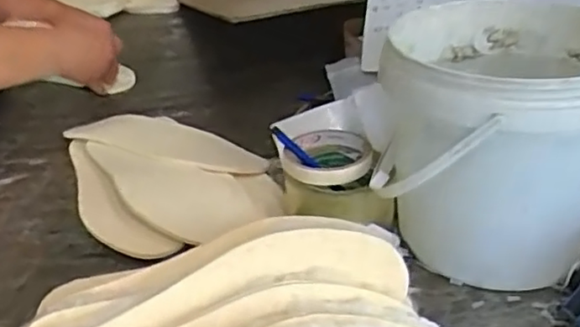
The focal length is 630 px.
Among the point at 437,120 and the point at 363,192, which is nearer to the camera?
the point at 437,120

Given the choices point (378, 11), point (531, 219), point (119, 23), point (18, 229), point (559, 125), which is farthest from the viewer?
point (119, 23)

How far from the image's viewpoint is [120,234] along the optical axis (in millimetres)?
607

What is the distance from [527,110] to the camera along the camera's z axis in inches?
17.00

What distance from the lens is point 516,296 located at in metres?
0.527

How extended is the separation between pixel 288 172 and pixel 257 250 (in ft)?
0.442

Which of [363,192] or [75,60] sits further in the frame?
[75,60]

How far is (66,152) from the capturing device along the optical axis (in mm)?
775

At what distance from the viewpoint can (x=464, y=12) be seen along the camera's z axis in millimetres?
612

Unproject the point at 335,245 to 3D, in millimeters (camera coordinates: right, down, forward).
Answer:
(34, 61, 469)

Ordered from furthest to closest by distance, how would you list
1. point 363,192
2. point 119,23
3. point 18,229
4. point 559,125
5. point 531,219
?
1. point 119,23
2. point 18,229
3. point 363,192
4. point 531,219
5. point 559,125

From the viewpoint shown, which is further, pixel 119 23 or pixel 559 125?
pixel 119 23

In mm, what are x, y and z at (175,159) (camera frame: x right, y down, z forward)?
(-124, -5, 683)

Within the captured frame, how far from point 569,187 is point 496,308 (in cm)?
11.8

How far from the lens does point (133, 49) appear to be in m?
1.174

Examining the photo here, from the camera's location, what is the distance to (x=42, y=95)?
3.178ft

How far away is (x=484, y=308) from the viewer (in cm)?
51.5

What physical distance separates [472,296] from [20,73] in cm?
54.3

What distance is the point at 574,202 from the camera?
481mm

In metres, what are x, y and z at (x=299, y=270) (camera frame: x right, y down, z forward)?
(0.007, 0.078, 0.461)

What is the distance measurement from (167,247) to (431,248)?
23.9 centimetres

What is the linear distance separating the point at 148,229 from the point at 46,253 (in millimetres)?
108

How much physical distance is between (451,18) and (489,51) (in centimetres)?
5.2
